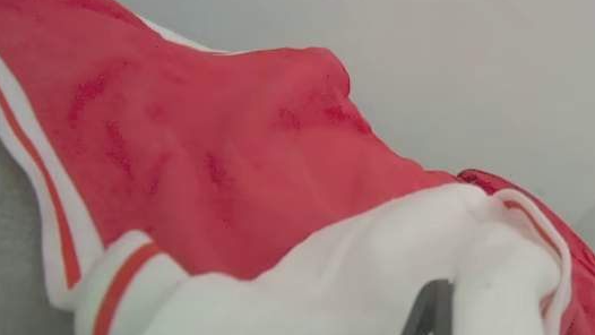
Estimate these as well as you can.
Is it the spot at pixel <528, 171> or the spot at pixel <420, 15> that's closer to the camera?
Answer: I'd say the spot at pixel <420, 15>.
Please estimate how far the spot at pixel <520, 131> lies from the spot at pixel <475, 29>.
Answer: It's about 14.8 cm.
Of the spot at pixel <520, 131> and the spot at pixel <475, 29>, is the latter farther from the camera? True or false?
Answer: false
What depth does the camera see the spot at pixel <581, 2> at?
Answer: I'd estimate 49.6 cm.
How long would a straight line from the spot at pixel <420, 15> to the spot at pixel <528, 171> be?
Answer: Around 25.5 cm.
